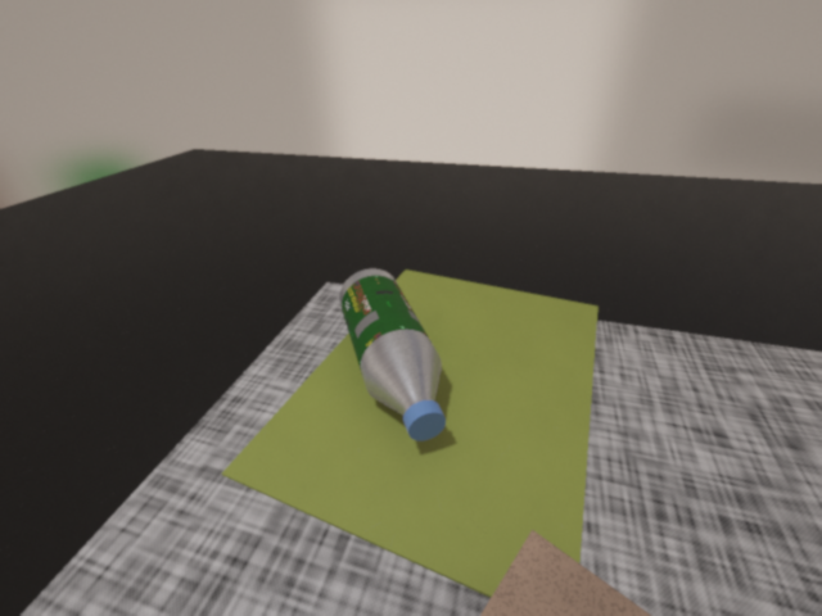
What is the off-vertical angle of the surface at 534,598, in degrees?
90°
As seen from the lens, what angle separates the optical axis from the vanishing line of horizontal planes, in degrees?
34°
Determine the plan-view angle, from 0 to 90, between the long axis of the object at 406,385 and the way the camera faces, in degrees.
17°
